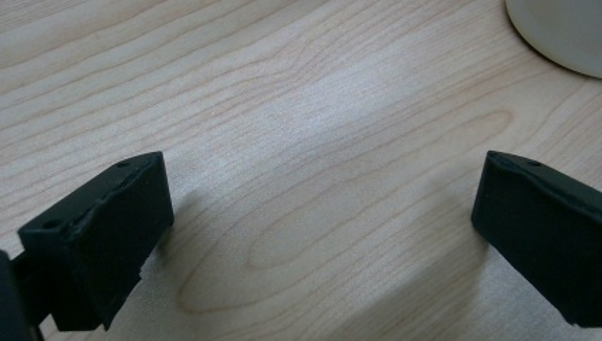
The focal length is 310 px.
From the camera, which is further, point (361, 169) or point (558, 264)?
point (361, 169)

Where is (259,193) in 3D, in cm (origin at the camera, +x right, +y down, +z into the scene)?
(-1.3, 0.7, 9.8)

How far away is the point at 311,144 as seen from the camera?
10.5 cm

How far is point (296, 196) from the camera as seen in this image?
98 mm

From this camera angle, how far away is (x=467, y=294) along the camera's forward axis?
0.288 ft

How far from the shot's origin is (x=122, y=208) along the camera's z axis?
0.207 ft

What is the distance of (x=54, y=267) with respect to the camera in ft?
0.170

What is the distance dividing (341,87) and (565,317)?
0.089 metres

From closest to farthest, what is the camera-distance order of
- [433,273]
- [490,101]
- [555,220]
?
[555,220] < [433,273] < [490,101]

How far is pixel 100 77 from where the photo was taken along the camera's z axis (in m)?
0.114

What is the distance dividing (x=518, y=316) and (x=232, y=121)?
10.5 centimetres

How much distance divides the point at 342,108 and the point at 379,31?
40mm

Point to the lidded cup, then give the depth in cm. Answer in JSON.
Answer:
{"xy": [561, 36], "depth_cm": 10.9}

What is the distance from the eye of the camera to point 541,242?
0.066 metres

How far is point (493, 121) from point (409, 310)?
72 mm

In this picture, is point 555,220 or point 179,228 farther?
point 179,228

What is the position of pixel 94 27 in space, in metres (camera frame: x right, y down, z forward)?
(-0.083, -0.058, 0.123)

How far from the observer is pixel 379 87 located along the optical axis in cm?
11.4
